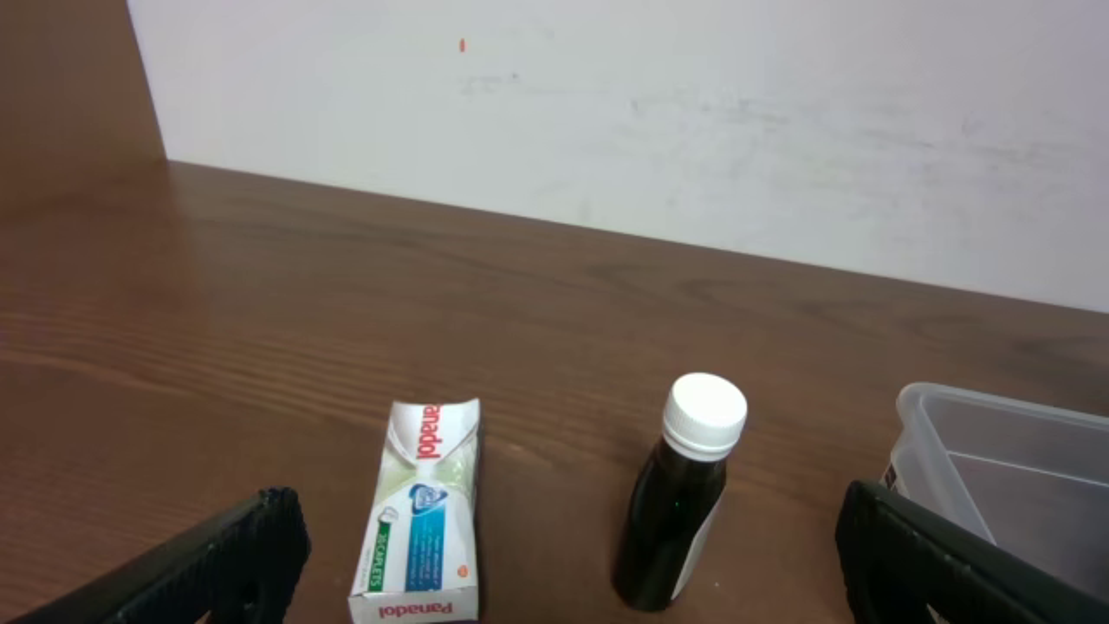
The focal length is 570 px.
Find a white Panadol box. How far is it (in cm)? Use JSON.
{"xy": [418, 564], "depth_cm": 23.3}
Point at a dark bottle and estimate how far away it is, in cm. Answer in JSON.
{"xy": [680, 486], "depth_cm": 22.0}
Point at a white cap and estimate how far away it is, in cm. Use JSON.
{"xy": [706, 404], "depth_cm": 21.3}
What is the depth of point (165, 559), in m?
0.067
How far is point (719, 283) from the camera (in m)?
0.559
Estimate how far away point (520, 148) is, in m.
0.610
